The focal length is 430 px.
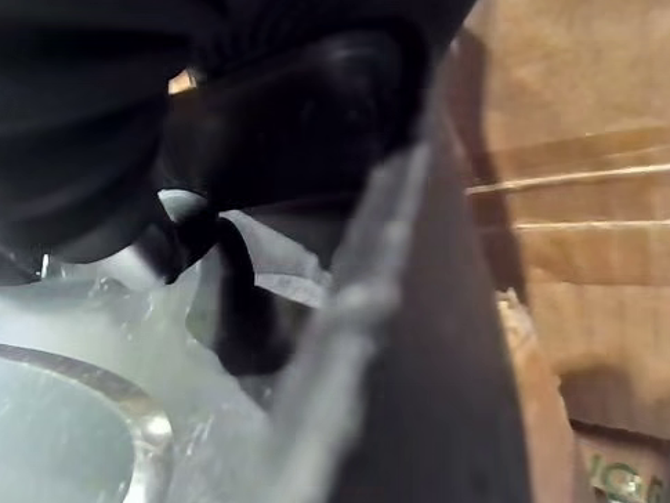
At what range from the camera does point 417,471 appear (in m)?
0.08

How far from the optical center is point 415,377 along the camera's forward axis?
84mm

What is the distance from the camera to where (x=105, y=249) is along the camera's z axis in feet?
0.25

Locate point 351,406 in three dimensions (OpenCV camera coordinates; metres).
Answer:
(0.003, 0.025, 0.070)

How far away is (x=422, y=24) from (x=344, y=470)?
7.7 centimetres

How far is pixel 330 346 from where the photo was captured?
76 millimetres

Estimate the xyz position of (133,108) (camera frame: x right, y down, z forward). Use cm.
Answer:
(-2.8, -2.0, 5.9)

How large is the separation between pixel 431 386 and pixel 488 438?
2.9 cm

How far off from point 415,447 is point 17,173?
0.08 m

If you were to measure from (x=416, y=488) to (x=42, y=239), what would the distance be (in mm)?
79

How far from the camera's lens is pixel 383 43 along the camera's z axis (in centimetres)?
8.1

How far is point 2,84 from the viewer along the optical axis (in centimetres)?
4.2

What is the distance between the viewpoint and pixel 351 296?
0.08 metres

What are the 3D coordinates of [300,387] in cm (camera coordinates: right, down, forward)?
(-0.6, 2.3, 7.4)

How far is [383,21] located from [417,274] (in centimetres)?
4.6

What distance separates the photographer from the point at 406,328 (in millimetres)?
83

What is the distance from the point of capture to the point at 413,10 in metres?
0.08
